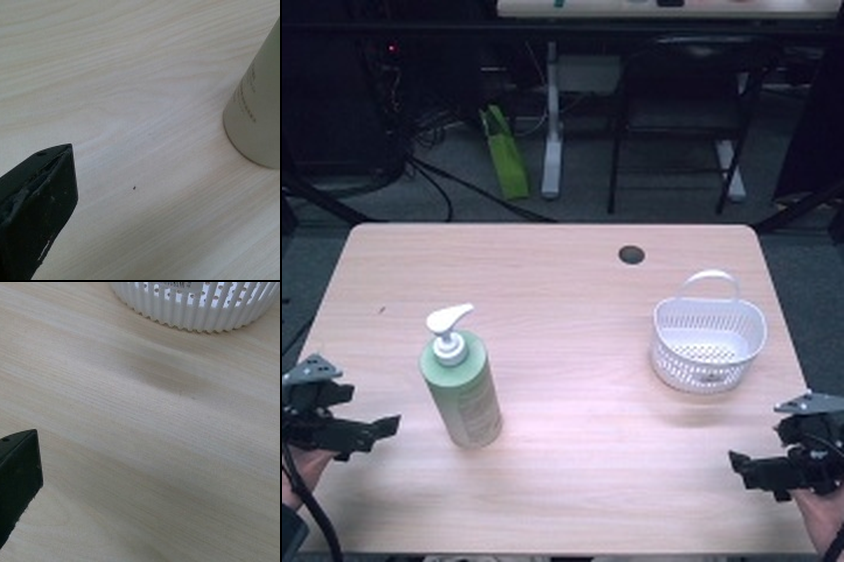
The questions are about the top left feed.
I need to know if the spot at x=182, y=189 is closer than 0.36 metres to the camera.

Yes.

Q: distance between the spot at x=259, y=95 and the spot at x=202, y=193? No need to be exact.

0.08 metres.

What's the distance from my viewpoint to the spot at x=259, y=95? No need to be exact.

0.15 metres.

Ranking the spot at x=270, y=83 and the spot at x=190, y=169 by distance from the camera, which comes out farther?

The spot at x=190, y=169.

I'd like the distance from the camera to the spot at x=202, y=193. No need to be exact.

0.18 metres.

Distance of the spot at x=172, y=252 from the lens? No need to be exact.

0.16 metres.

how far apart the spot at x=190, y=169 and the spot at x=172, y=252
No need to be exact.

0.06 metres.

